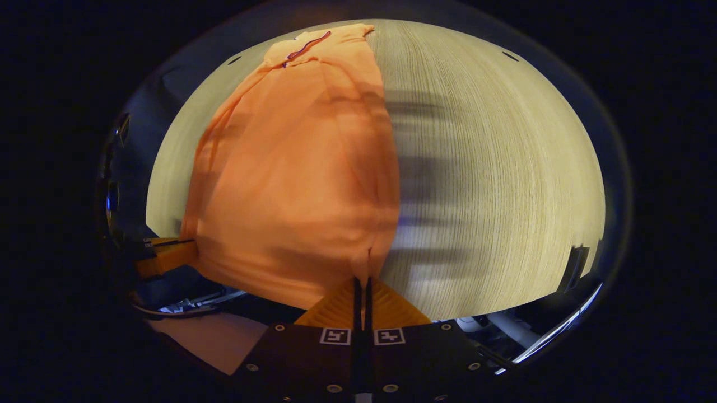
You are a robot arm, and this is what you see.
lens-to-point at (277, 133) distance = 15.3 centimeters
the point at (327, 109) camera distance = 14.8 centimeters
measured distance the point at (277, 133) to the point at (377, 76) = 12.8 centimeters
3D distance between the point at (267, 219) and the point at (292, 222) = 2.7 centimeters
